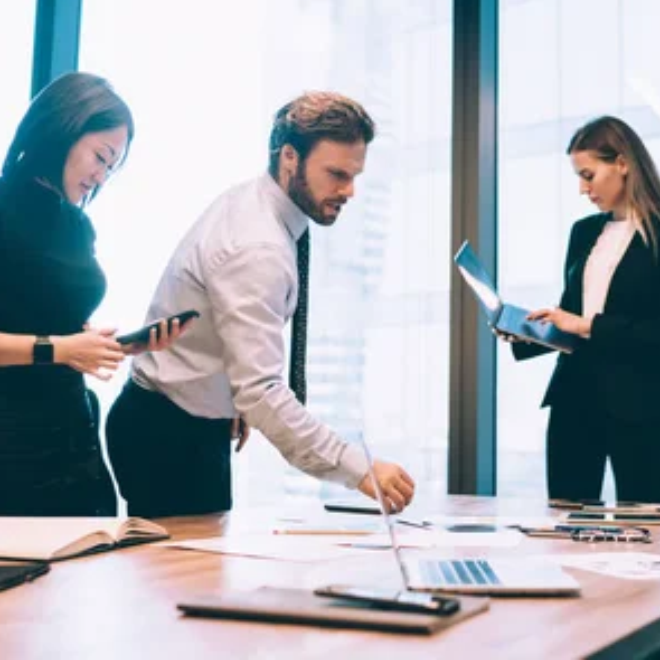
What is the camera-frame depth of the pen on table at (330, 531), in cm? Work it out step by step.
Edge pixels: (272, 531), (376, 532)
Real size across the line of sight ≈ 16.1 cm
Apparent size = √((376 − 272)² + (532 − 531)²) = 104 px
Focal length ≈ 1200 px
Distance from the camera = focal length × real size / apparent size = 1200 × 16.1 / 104 = 185.8 cm
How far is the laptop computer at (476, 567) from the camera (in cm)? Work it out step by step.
Edge pixels: (367, 468), (579, 593)
Real size across the line of sight ≈ 26.6 cm
Apparent size = √((579 − 367)² + (593 − 468)²) = 246 px
Distance from the camera = focal length × real size / apparent size = 1200 × 26.6 / 246 = 129.8 cm
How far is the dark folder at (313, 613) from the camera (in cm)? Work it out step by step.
Edge pixels: (178, 602), (471, 617)
Real size across the line of sight ≈ 26.8 cm
Apparent size = √((471 − 178)² + (617 − 602)²) = 293 px
Distance from the camera = focal length × real size / apparent size = 1200 × 26.8 / 293 = 109.8 cm
